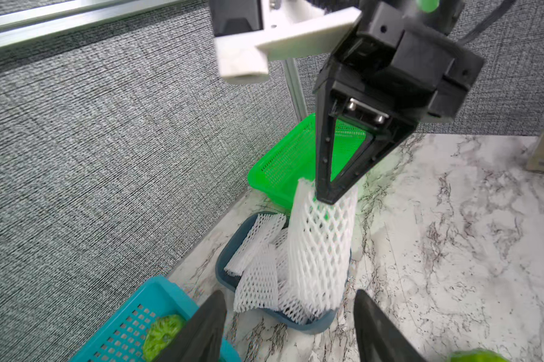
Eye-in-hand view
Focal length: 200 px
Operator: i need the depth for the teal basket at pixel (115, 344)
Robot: about 12.9 inches
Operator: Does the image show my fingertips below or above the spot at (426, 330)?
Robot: above
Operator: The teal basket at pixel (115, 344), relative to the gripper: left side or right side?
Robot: left
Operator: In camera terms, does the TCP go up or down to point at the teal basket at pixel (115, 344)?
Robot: down
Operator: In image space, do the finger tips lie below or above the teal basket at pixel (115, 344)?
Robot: above
